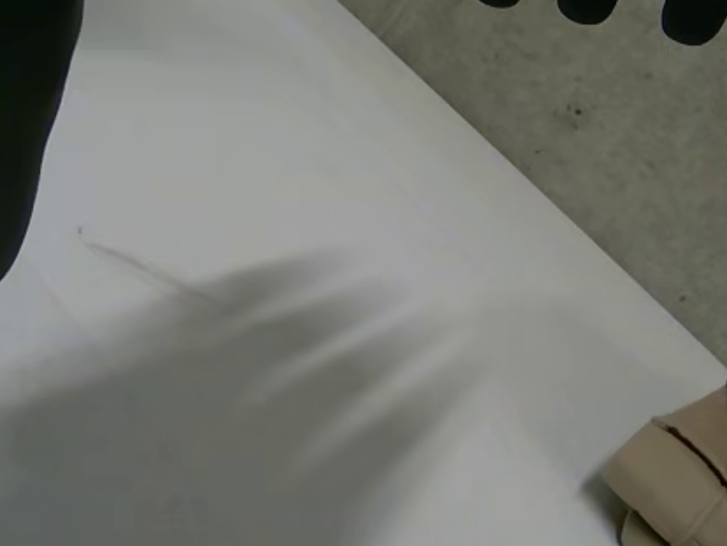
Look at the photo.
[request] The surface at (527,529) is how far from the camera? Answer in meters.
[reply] 0.244 meters
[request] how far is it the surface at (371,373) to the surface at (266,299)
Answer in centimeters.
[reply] 4.7 centimeters
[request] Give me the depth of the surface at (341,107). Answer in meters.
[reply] 0.457 meters
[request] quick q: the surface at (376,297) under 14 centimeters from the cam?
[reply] No
